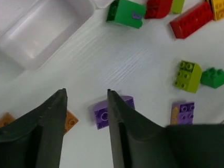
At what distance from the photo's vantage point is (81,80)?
0.29 m

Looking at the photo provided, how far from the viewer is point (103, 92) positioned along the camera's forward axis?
313 millimetres

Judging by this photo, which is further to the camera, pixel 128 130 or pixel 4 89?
pixel 4 89

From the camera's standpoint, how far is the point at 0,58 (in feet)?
0.81

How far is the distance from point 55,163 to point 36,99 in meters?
0.18

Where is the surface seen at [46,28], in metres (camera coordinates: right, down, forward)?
(-0.086, -0.072, 0.257)

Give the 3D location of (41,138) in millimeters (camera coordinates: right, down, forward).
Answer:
(-28, 22, 81)

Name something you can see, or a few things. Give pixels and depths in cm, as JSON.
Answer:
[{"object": "purple brick", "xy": [102, 117], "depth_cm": 30.0}]

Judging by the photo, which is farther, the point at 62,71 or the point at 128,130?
the point at 62,71

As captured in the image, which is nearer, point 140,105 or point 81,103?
point 81,103

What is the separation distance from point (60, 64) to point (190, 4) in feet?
0.75

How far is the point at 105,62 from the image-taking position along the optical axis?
30.1 centimetres

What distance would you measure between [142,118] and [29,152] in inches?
1.93

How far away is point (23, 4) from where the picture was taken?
0.781ft

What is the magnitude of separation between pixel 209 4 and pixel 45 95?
0.29 metres

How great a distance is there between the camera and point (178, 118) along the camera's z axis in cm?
35.9

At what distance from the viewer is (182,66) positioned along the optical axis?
0.34 m

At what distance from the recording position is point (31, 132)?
0.07 m
